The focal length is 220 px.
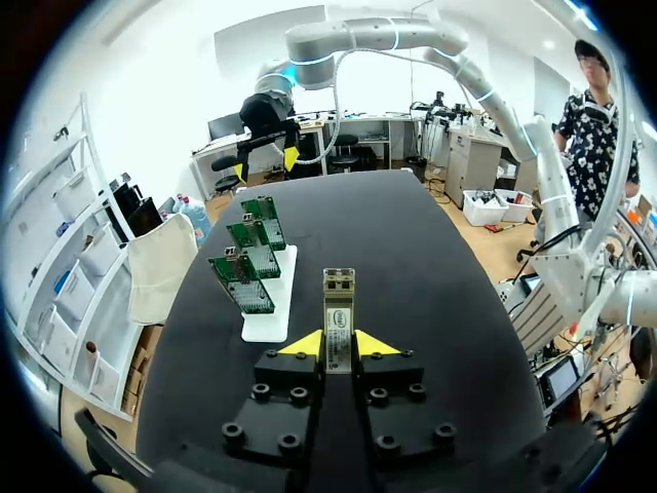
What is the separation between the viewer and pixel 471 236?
157.9 centimetres

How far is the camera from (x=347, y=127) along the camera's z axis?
2459 millimetres

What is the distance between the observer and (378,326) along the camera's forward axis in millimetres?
322

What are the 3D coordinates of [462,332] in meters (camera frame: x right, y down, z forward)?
(0.200, 0.131, 0.289)

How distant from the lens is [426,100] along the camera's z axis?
233.2 centimetres

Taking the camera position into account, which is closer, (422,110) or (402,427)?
(402,427)

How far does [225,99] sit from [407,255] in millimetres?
3458

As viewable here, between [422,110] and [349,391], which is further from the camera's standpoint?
[422,110]

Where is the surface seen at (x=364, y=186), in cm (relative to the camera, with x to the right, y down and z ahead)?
(8.8, -21.2, 68.1)

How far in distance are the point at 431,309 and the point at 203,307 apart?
43.6cm

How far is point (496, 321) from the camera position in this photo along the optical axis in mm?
287

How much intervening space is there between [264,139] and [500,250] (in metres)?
1.831

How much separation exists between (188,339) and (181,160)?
2.771 metres

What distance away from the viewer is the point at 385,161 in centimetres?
272.1

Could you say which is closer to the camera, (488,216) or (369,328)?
(369,328)

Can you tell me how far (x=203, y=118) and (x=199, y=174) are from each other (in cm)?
94.4

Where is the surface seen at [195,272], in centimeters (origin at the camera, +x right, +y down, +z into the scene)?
(-35.5, 5.4, 45.2)

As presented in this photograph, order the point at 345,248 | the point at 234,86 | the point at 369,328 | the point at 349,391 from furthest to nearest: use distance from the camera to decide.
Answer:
the point at 234,86 > the point at 345,248 > the point at 369,328 > the point at 349,391

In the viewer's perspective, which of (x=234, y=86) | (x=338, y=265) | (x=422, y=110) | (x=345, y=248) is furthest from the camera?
(x=234, y=86)

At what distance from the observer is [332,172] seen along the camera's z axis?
2430 millimetres

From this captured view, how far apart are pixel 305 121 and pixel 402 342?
2.692 meters

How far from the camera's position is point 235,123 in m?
2.520

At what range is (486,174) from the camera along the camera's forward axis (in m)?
1.605
